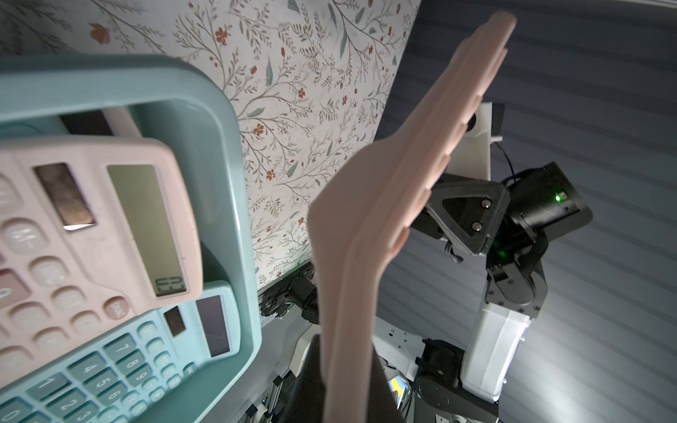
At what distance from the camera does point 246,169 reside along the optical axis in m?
0.34

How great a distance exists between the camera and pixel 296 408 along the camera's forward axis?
0.200ft

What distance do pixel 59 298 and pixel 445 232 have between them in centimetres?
26.5

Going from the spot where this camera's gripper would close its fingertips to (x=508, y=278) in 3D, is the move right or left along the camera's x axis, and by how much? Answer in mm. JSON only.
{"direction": "right", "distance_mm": 210}

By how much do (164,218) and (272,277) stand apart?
1.356 ft

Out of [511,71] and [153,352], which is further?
[511,71]

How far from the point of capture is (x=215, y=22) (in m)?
0.23

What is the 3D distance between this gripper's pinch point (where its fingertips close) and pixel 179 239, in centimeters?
11.6

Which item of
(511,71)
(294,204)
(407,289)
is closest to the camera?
(294,204)

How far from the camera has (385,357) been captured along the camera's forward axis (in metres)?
0.47

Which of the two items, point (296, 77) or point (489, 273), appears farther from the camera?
point (296, 77)

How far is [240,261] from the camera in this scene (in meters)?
0.18

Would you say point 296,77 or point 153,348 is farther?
point 296,77

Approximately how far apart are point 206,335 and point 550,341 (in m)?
0.81

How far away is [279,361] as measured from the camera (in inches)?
32.12

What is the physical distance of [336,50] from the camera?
0.38 meters

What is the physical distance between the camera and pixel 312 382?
68mm

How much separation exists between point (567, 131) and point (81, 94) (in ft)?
2.48

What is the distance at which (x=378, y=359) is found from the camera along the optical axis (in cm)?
7.8

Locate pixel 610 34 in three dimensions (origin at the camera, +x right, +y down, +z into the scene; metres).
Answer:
(0.540, -0.328, 0.471)

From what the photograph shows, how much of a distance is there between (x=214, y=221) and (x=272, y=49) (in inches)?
8.78

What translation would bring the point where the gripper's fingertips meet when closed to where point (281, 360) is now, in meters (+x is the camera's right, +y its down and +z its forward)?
(-0.197, 0.437, 0.733)

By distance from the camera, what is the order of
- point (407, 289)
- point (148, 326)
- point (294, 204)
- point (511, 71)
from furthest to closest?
point (407, 289)
point (511, 71)
point (294, 204)
point (148, 326)

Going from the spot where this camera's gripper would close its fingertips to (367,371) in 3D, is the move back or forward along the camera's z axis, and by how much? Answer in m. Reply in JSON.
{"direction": "back", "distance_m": 0.030}

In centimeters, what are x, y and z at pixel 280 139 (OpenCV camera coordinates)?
(-8.8, -10.2, 36.4)

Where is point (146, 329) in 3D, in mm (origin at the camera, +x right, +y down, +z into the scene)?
(-140, 81, 174)

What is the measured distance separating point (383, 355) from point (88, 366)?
1.436 ft
